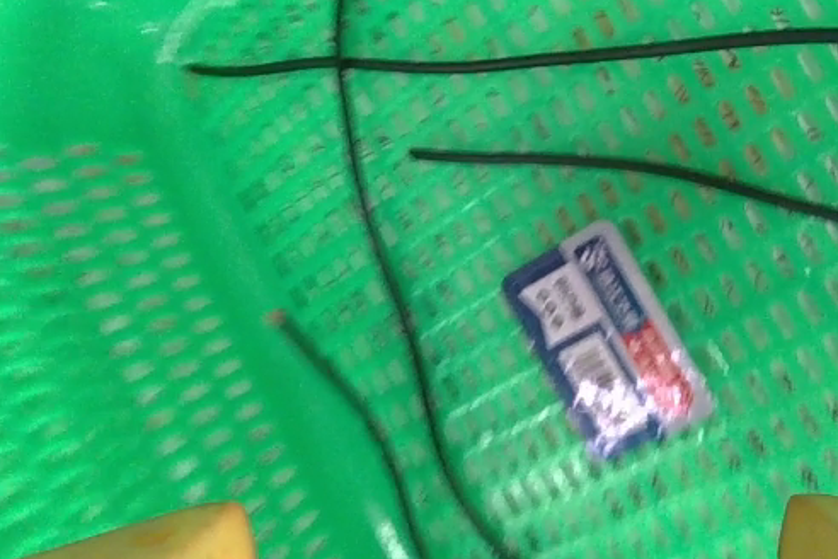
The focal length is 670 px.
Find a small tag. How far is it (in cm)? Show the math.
Location: (627, 379)
Edge pixels: (553, 251), (661, 439)
Size in pixels = sqrt((661 - 553)^2 + (439 - 251)^2) = 217 px
True size: about 5.4 cm
Depth = focal length * true size / size in pixels = 670 * 5.4 / 217 = 16.7 cm
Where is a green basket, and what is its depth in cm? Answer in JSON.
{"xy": [150, 205], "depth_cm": 19.2}
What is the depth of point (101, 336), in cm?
16.9
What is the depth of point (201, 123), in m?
0.202
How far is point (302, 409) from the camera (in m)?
0.198
